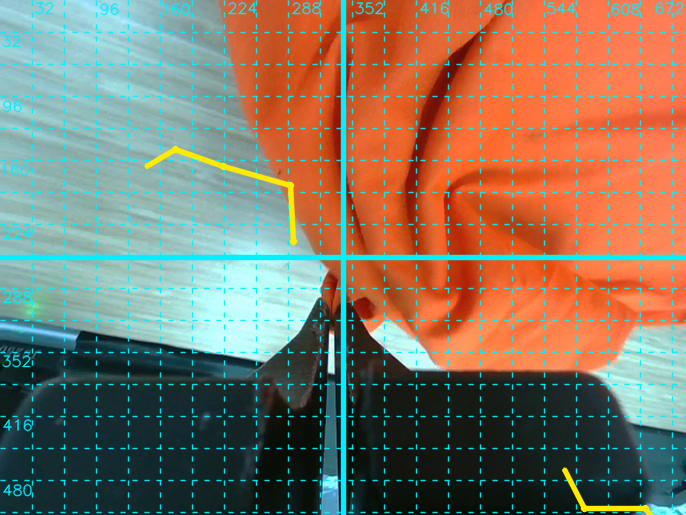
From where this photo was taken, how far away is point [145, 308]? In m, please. 0.186 m
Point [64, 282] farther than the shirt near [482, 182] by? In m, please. 0.026 m
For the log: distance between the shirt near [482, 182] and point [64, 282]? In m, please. 0.170 m
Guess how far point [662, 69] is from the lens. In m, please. 0.131 m
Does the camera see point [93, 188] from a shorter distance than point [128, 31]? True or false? false
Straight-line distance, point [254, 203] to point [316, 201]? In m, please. 0.033 m
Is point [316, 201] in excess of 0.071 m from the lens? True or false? true
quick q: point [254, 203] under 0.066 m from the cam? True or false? false
